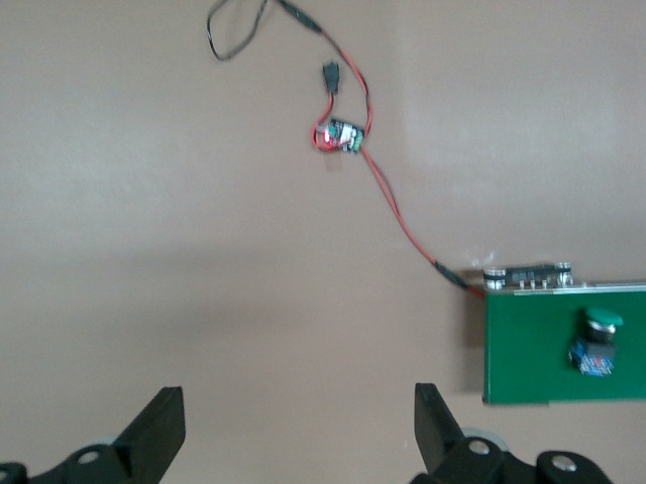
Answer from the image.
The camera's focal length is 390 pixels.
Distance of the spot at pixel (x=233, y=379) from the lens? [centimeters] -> It's 58.7cm away.
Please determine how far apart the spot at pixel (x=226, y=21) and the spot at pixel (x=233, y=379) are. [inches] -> The distance is about 19.9in.
